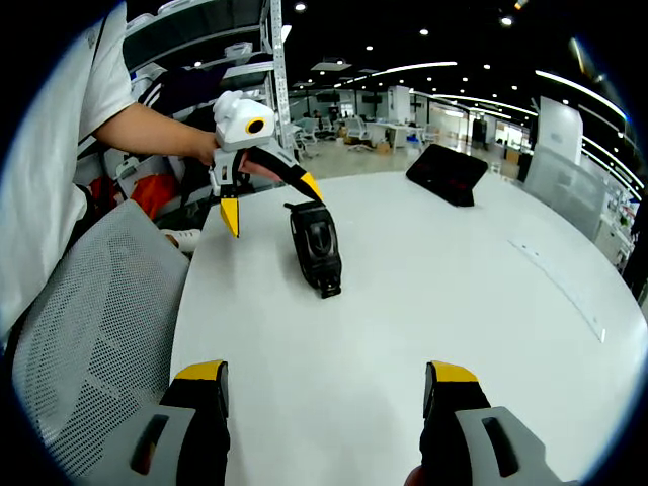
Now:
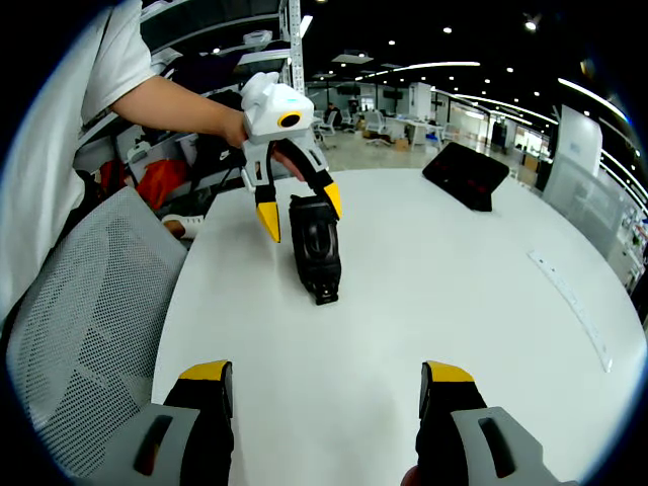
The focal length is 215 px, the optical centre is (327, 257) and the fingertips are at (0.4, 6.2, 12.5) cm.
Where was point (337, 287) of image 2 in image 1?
[339, 281]
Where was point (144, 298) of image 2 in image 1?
[152, 309]
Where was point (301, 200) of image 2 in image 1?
[298, 207]
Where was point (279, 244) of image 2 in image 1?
[280, 246]
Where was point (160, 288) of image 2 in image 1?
[166, 298]
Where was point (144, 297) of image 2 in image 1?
[152, 308]
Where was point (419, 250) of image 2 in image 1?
[409, 246]
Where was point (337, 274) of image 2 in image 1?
[338, 270]
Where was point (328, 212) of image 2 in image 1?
[326, 214]
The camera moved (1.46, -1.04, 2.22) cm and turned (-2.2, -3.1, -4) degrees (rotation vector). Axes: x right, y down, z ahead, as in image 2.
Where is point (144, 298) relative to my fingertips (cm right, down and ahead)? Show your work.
In image 1: (152, 309)
Lens distortion: too large to triangulate
Depth by eye ≈ 20.0 cm
Right of the camera ≈ -23.8 cm
Down from the camera ≈ 5.3 cm
Offset = (right, down, depth) − fingertips = (-23.8, 5.3, 20.0) − (0.4, 6.2, 12.5) = (-24.2, -0.9, 7.5) cm
Between the fingers? no
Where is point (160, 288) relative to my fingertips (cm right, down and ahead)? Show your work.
In image 1: (166, 298)
Lens distortion: too large to triangulate
Depth by eye ≈ 23.6 cm
Right of the camera ≈ -23.7 cm
Down from the camera ≈ 4.4 cm
Offset = (right, down, depth) − fingertips = (-23.7, 4.4, 23.6) − (0.4, 6.2, 12.5) = (-24.1, -1.8, 11.1) cm
Between the fingers? no
